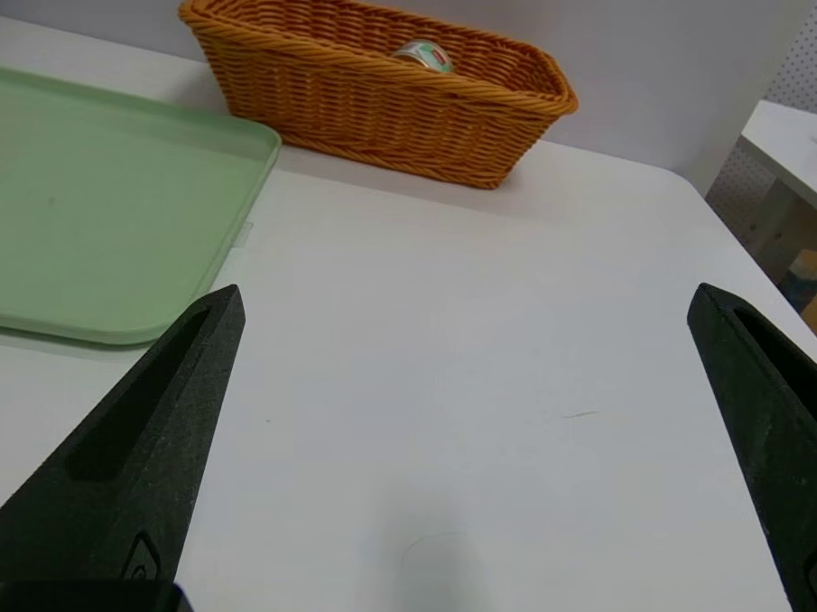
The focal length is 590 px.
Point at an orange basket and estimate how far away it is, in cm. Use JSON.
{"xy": [358, 105], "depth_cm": 42.7}
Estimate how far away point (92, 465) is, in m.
0.076
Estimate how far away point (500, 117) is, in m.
0.422
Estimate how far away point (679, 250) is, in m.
0.476
